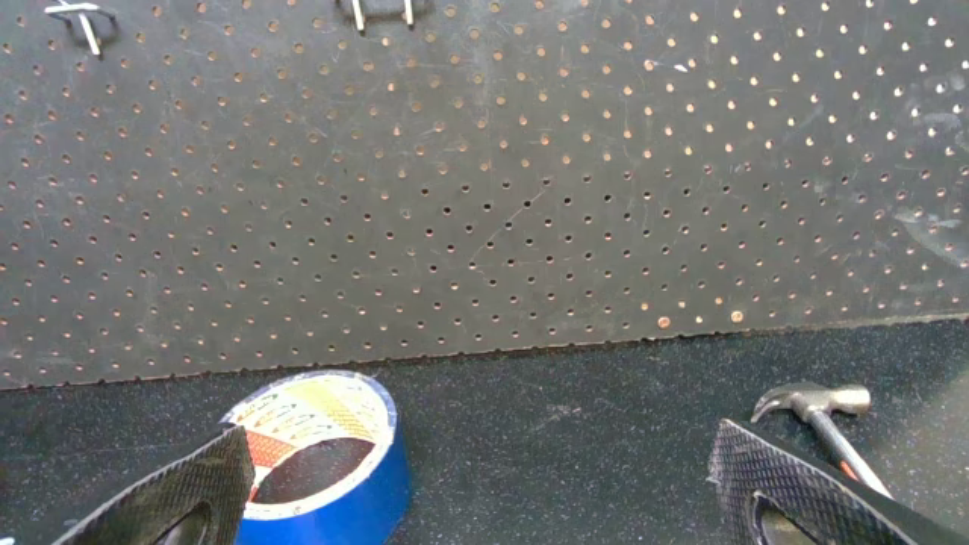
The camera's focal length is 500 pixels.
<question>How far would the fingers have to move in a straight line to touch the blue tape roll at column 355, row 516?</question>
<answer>14.6 cm</answer>
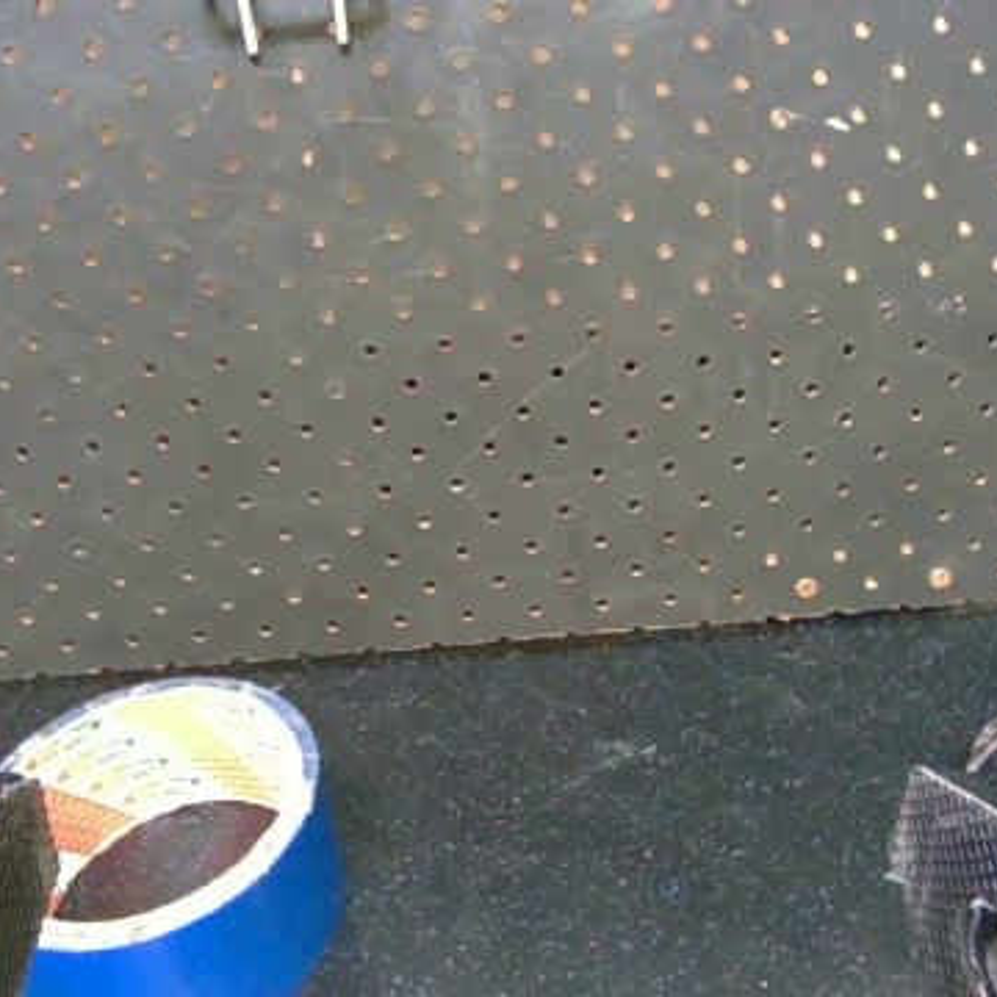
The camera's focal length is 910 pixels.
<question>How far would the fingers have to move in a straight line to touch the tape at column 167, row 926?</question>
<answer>13.4 cm</answer>
